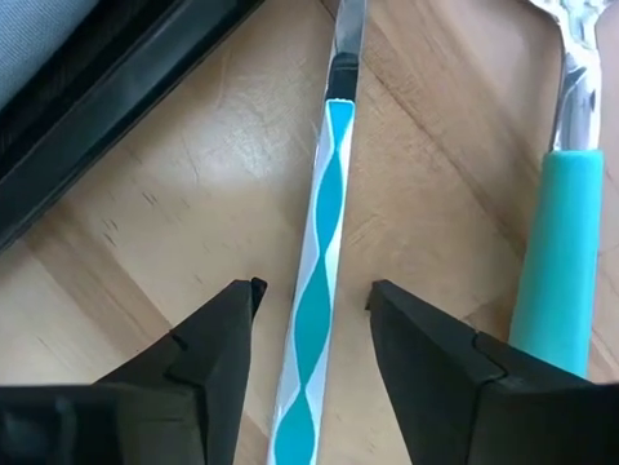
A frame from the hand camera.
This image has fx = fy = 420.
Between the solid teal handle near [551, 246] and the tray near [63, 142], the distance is 11 centimeters.
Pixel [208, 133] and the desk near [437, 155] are 6 centimeters apart.
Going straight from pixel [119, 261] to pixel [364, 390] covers 8 centimeters.
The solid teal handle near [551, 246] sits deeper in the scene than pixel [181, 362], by 3 centimeters.
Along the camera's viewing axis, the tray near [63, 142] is 9 centimeters out.
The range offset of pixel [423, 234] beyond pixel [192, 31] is 2 centimeters.
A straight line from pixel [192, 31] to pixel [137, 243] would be 6 centimeters long.
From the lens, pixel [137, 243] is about 11 centimeters away.
